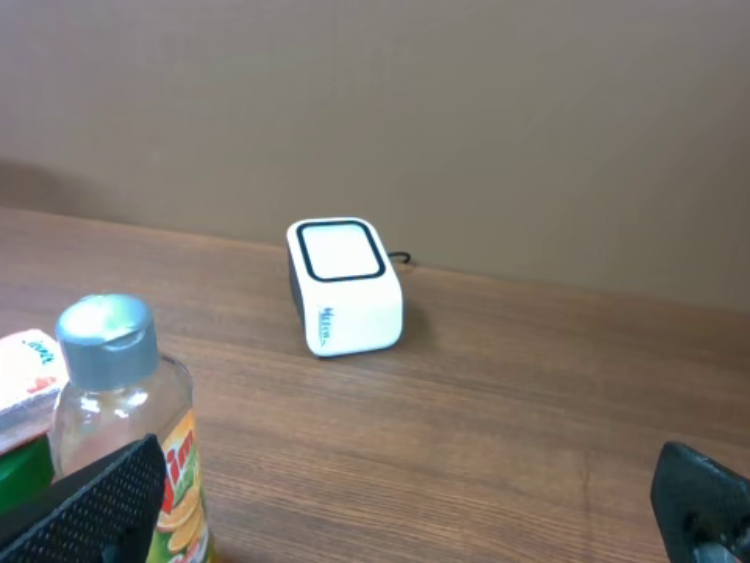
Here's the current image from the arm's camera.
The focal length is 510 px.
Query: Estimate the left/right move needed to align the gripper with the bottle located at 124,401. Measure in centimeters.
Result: 10.5 left
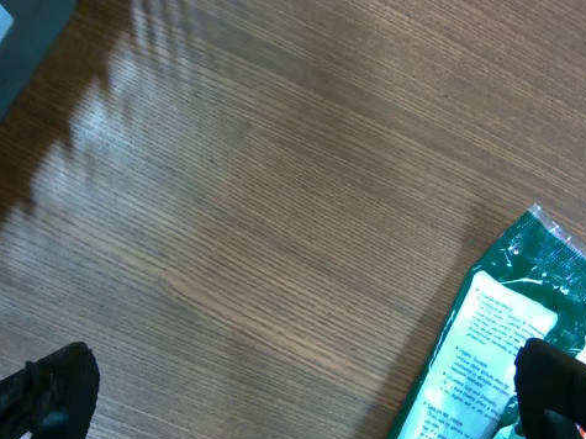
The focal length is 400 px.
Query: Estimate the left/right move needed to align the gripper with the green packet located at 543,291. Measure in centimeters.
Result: 13.4 right
